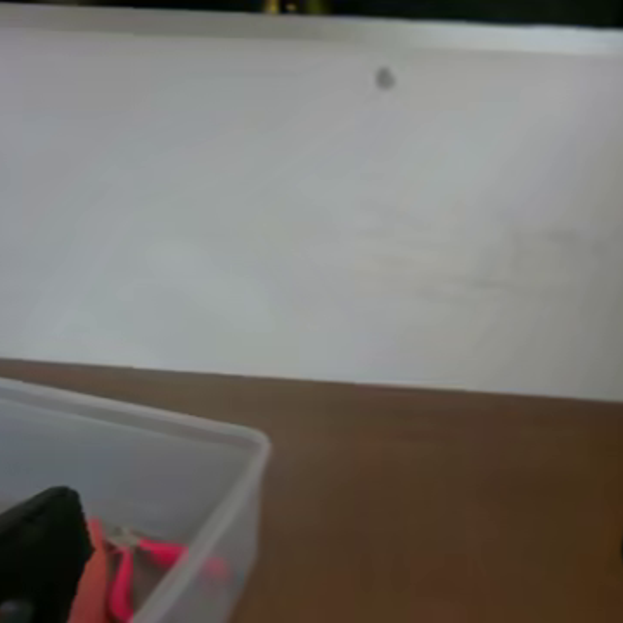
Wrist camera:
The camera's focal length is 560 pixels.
* **the container at (11, 438) L/R:** left
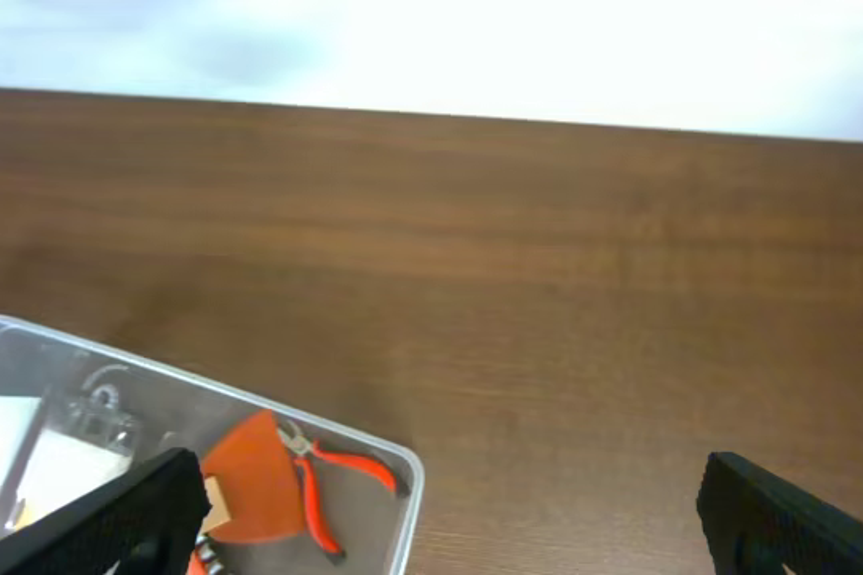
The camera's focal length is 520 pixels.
* **the container at (40, 388) L/R:** left
